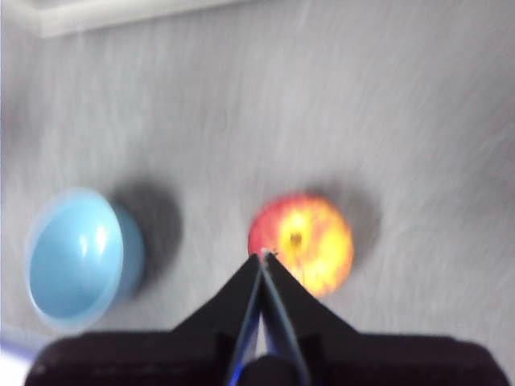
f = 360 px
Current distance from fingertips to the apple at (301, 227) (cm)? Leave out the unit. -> 11.6
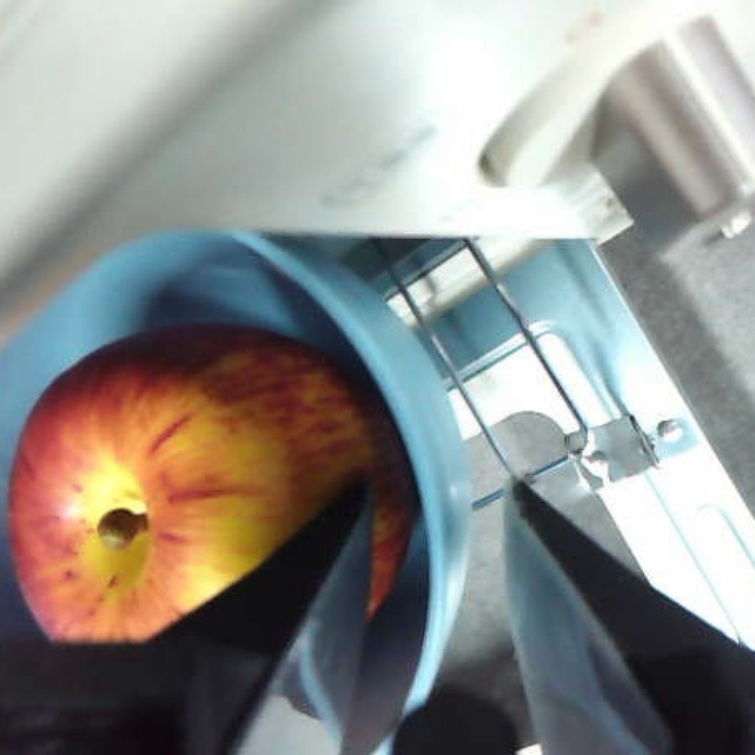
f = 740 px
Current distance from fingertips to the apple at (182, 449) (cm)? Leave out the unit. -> 4.5
